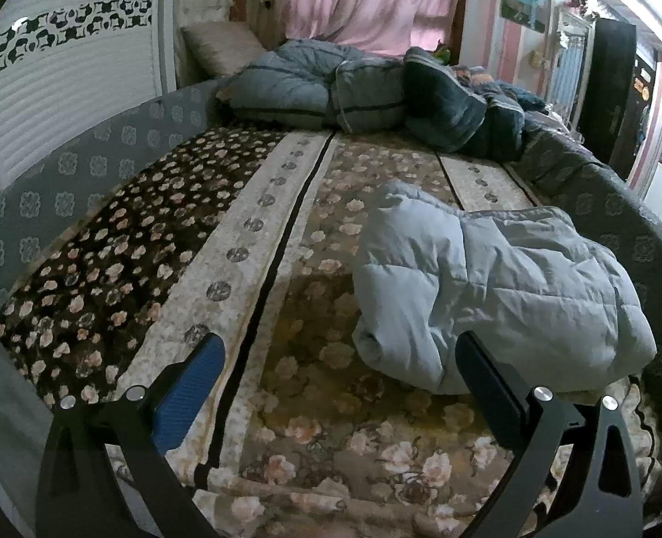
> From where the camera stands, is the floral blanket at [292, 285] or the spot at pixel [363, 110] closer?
the floral blanket at [292, 285]
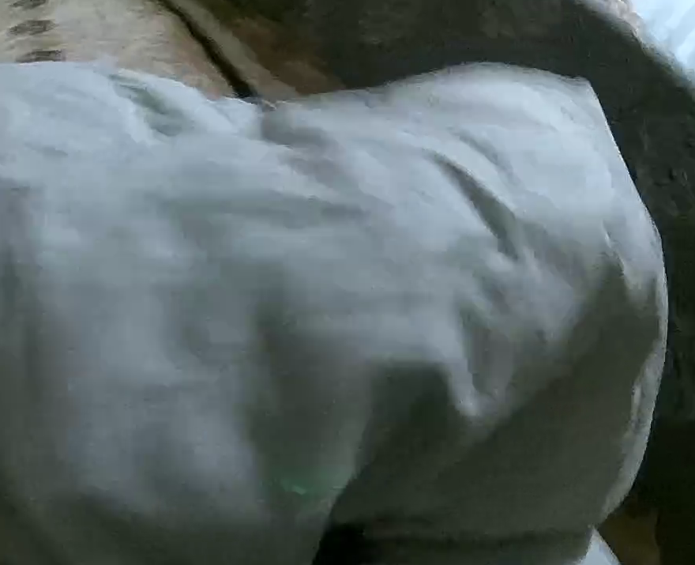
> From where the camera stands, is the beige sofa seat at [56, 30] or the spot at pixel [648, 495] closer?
the spot at pixel [648, 495]
